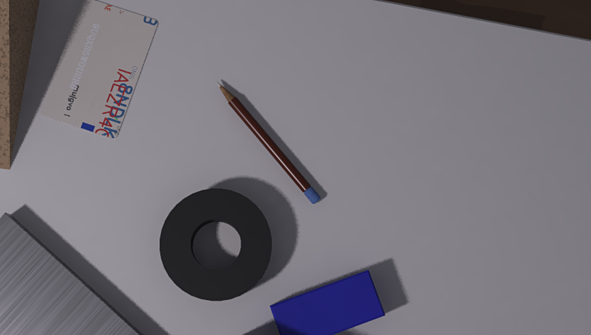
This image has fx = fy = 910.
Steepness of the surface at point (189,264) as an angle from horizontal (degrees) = 0
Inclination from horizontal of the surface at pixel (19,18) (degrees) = 90
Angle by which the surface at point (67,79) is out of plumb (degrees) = 90
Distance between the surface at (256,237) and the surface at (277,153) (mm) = 59
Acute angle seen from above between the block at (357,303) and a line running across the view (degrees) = 20
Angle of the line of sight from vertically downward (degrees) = 9
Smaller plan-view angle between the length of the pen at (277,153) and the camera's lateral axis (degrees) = 50
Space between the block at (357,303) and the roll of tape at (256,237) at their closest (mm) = 16
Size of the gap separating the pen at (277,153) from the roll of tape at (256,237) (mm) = 30
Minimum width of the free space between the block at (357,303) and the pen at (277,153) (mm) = 52
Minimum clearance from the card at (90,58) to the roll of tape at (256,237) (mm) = 63
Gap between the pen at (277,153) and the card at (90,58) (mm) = 51
